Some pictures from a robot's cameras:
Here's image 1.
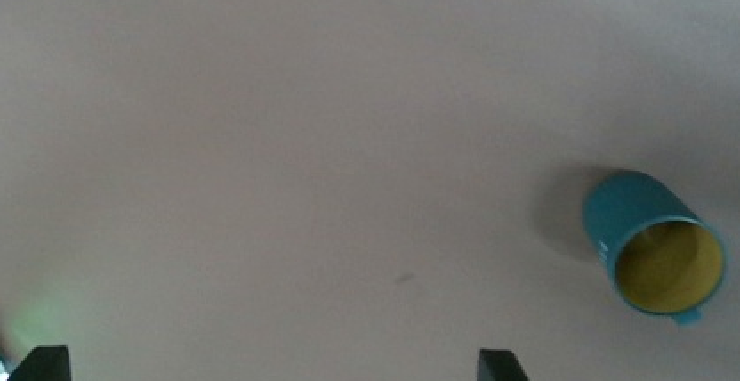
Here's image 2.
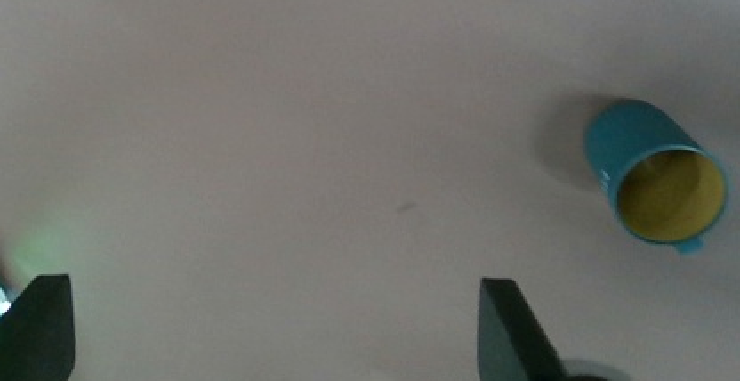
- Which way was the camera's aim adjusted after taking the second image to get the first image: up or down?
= up
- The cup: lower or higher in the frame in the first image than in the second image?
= lower
